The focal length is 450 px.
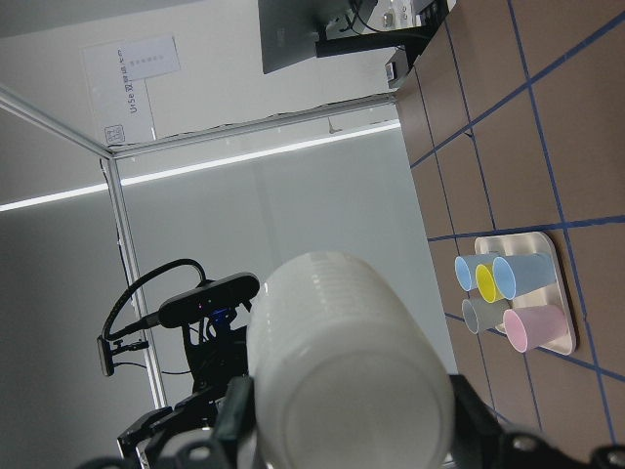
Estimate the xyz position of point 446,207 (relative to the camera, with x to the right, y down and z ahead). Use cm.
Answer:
(35.6, -7.2, 122.2)

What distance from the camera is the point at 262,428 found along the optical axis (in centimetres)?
13.2

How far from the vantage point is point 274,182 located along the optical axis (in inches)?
98.05

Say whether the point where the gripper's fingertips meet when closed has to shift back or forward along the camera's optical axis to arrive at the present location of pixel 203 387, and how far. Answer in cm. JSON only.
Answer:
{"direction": "forward", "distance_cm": 18.9}

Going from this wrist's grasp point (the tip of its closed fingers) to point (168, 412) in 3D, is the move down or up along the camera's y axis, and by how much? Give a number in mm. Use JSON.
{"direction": "down", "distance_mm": 75}

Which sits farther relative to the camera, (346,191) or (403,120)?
(346,191)

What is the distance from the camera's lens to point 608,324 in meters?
0.679

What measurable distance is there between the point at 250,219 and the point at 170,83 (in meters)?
0.874

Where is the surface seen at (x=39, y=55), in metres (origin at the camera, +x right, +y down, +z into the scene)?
(-1.505, -0.982, 2.471)

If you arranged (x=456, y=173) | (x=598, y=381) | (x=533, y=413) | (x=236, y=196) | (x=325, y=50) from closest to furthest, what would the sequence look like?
(x=598, y=381), (x=533, y=413), (x=456, y=173), (x=325, y=50), (x=236, y=196)

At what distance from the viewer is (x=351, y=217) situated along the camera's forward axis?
250.6 cm

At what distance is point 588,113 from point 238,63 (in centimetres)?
220.6

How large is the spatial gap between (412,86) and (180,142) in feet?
2.399

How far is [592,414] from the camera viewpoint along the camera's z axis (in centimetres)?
77.2

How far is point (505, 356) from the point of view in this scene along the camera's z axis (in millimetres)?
1062

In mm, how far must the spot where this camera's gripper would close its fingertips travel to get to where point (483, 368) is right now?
1180

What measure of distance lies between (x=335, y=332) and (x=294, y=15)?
3.709ft

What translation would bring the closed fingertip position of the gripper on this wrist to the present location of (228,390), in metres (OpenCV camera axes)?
(-0.039, -0.008, -0.016)

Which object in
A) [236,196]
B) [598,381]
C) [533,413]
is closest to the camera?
[598,381]

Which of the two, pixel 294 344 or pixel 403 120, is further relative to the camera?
pixel 403 120

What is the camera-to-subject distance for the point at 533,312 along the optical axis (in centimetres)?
79.2

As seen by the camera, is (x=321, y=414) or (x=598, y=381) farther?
(x=598, y=381)

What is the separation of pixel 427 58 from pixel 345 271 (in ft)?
3.616

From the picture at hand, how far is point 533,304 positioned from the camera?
88.1 cm

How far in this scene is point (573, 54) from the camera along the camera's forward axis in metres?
0.626

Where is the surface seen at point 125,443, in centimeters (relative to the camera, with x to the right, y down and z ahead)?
(-12.5, 13.8, 29.9)

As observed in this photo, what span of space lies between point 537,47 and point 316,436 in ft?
2.464
